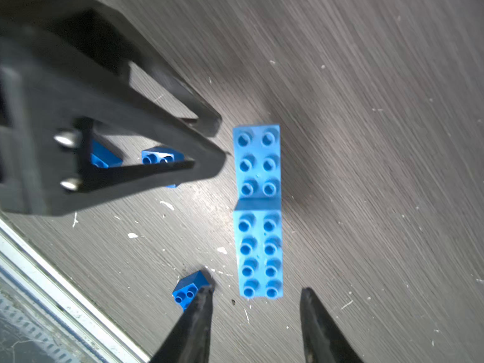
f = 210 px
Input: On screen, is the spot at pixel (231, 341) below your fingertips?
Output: yes
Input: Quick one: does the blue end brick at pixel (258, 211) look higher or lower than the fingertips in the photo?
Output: higher
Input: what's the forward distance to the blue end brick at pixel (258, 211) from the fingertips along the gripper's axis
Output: 46 mm
